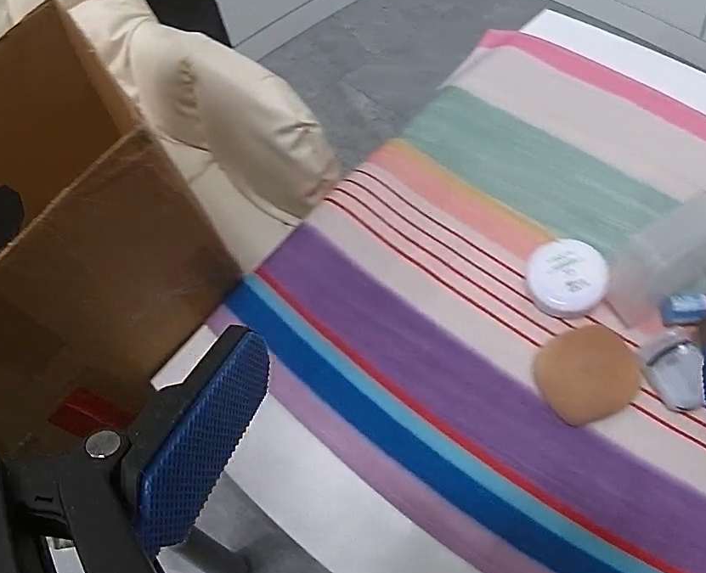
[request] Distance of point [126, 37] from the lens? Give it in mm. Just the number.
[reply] 535
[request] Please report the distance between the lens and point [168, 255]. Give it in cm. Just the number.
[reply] 32.8
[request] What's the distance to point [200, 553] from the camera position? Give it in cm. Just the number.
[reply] 61.3
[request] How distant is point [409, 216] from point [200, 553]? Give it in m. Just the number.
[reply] 0.532
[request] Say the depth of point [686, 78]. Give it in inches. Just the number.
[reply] 15.9
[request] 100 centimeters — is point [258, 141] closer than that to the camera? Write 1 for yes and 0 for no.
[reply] 1
